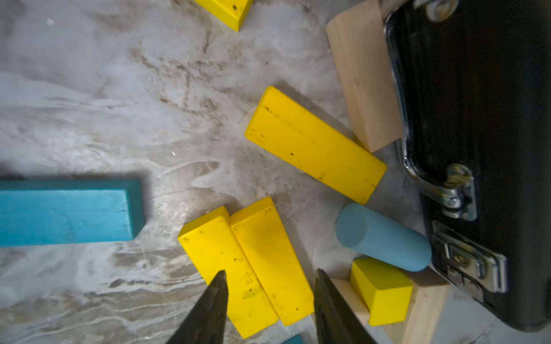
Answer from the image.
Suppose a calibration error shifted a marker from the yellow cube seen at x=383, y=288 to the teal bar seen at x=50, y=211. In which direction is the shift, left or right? left
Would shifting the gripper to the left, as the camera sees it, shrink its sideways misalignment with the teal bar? yes
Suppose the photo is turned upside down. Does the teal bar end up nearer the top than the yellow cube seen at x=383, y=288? no
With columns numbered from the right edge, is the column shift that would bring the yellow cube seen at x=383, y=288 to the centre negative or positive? positive
